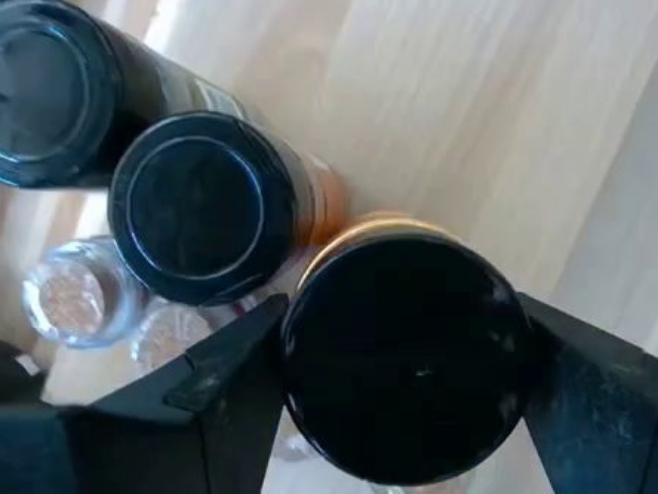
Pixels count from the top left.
Is the orange jar seen at 405,353 positioned less than 0.054 m from the arm's fingertips? -> yes
